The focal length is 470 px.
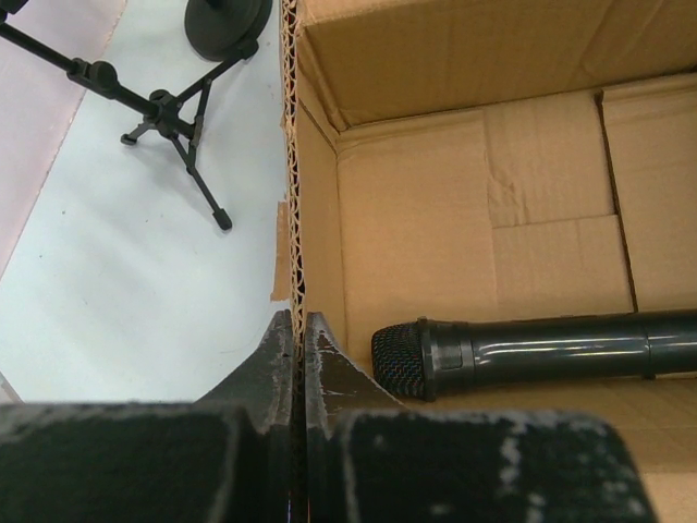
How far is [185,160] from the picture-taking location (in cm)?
45.2

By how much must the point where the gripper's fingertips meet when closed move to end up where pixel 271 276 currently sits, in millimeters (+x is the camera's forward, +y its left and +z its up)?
(294, 59, 5)

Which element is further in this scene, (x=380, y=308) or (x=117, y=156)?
(x=117, y=156)

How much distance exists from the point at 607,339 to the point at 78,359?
53.9 centimetres

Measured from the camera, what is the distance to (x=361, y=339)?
31.9 centimetres

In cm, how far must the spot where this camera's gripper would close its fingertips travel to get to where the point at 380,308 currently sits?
17.7

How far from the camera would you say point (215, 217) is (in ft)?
1.526

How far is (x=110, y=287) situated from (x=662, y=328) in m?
0.517

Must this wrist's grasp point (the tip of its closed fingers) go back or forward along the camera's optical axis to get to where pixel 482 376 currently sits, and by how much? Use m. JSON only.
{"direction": "forward", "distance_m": 0.126}

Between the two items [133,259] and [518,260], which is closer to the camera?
[518,260]

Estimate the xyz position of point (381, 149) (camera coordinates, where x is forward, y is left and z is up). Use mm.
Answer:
(336, -23, 79)

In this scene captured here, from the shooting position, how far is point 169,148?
0.515 metres

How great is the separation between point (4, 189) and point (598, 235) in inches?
26.50

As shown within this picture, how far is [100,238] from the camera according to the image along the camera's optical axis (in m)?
0.541

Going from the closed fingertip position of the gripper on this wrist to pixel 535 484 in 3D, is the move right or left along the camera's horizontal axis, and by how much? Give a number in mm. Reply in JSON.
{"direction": "right", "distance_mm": 27}

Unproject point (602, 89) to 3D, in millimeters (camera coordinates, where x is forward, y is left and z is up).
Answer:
(309, -159, 108)

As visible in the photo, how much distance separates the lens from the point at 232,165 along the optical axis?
0.477 meters

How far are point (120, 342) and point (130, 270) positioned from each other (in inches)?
3.24

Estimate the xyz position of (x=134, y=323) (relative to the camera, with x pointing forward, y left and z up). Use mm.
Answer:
(504, 240, -69)

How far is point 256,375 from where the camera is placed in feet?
0.299

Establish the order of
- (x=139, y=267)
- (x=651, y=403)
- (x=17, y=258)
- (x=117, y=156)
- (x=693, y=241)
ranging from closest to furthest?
(x=651, y=403) < (x=693, y=241) < (x=139, y=267) < (x=117, y=156) < (x=17, y=258)

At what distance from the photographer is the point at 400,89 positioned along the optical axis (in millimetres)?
296

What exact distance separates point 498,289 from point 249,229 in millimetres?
248

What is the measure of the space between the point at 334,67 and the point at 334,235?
102mm

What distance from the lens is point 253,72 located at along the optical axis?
0.481 m

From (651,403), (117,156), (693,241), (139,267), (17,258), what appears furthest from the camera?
(17,258)

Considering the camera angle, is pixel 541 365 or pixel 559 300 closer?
pixel 541 365
